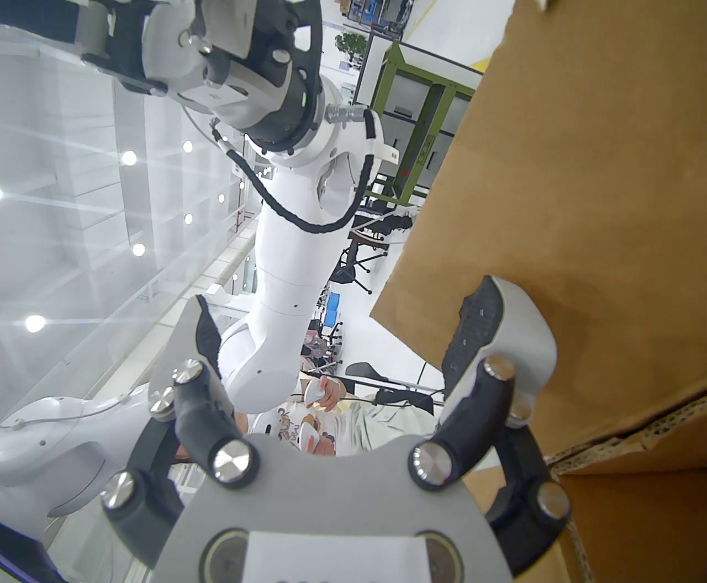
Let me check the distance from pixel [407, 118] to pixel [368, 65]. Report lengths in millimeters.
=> roughly 379 millimeters
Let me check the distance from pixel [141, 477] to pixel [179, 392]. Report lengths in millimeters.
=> roughly 22 millimeters
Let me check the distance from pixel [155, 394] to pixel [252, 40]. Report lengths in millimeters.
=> roughly 163 millimeters
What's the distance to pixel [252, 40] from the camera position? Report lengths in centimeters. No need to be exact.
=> roughly 12 centimeters
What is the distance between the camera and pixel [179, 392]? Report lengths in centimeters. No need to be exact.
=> roughly 7 centimeters
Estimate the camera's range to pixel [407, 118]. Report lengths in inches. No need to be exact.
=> roughly 58 inches
